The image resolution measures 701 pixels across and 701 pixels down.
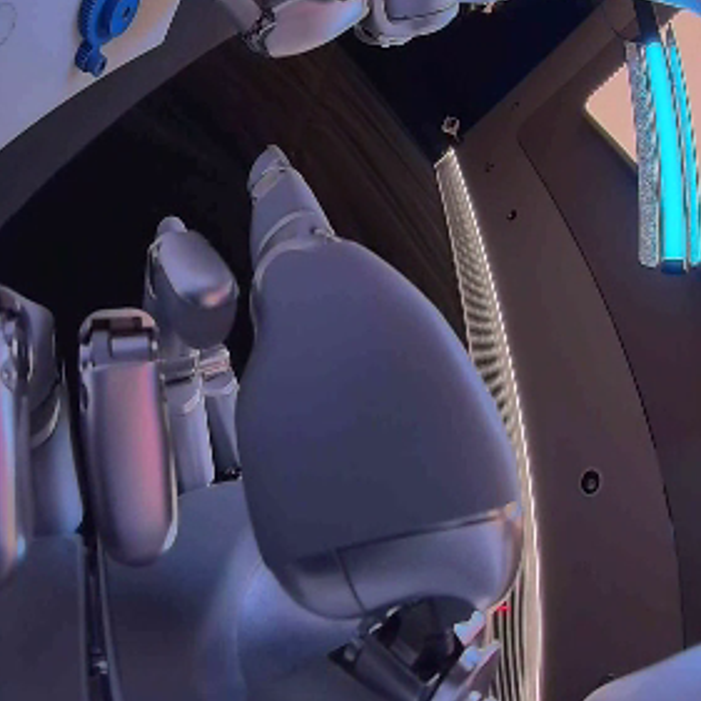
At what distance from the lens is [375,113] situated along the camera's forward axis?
6.520 feet

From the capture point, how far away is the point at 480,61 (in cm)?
236.8

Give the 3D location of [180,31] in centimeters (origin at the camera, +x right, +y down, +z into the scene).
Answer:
(-22.6, -36.4, 34.0)

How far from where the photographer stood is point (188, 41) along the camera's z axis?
1.272 ft

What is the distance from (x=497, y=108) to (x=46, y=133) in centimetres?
328.6

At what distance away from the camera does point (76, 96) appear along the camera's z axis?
0.665 feet

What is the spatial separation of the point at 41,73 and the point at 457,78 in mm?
3118

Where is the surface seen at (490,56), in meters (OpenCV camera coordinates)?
(1.317, -1.906, 2.336)

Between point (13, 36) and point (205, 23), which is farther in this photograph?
point (205, 23)

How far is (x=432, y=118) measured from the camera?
105.61 inches

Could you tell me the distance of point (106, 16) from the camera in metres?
0.136

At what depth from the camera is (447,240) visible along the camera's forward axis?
96.61 inches

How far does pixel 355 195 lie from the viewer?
4.434 ft

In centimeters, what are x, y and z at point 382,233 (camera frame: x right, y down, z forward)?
(15.4, -41.4, 147.5)

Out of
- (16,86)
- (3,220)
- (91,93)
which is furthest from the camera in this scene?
(91,93)

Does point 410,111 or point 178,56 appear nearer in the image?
point 178,56

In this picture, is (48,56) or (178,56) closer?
(48,56)

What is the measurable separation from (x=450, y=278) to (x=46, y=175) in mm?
2230

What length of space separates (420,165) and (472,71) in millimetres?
903

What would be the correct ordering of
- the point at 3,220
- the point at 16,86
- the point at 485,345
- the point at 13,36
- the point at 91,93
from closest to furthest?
the point at 13,36 < the point at 16,86 < the point at 3,220 < the point at 91,93 < the point at 485,345

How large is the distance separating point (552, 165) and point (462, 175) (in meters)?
0.809

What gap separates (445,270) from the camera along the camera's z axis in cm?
216.0

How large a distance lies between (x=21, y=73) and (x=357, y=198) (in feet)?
4.401
